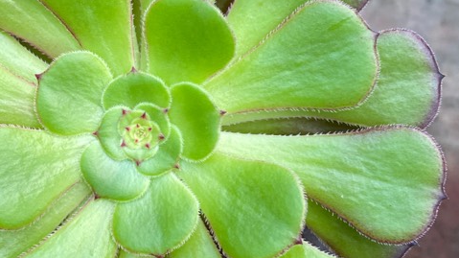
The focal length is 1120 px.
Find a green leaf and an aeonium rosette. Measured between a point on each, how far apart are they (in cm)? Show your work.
Green leaf: at (360, 175), depth ≈ 39.9 cm
Aeonium rosette: at (132, 142), depth ≈ 40.2 cm
Difference across the image ≈ 8.2 cm
Depth difference = 40.2 − 39.9 = 0.3 cm
Total distance = √(difference across the image² + depth difference²) = √(8.2² + 0.3²) = 8.2 cm
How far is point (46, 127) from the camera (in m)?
0.403
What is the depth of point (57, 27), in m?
0.422
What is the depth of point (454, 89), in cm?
58.1
